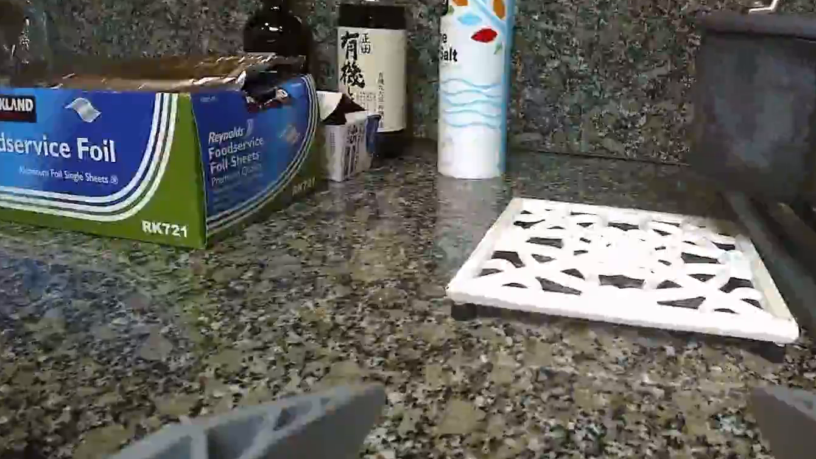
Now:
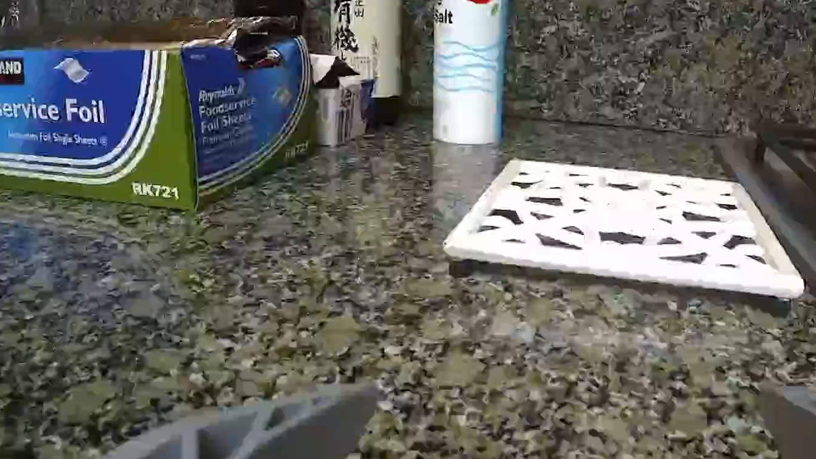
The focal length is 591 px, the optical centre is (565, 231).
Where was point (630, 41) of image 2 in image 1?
[632, 75]
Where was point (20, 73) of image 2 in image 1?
[31, 110]
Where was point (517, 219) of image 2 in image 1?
[518, 261]
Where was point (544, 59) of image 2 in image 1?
[547, 94]
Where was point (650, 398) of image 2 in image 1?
[645, 447]
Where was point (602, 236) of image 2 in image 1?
[602, 279]
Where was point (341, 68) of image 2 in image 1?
[348, 104]
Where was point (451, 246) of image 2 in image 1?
[454, 290]
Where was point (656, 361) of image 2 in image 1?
[652, 409]
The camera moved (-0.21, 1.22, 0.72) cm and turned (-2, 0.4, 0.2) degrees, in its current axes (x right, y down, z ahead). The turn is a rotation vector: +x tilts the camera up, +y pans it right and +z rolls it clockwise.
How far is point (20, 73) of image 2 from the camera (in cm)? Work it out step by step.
Same point in image 1: (31, 110)
Lens distortion: too large to triangulate
Estimated depth ~ 31.9 cm
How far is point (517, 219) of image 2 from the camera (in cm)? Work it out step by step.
Same point in image 1: (518, 261)
Lens distortion: small
With the camera's turn undone = (518, 261) rotated by (2, -0.4, -0.2) degrees = (514, 241)
Parallax in y = 241 - 219 = 22 px
Pixels from centre = 241 - 231 = 10 px
Depth = (focal length * move down - pixels from centre * move ahead) / parallax = (591 * 1.22 - 10 * 0.72) / 22 = (721.02 - 7.2) / 22 = 713.82 / 22 = 32.4 cm
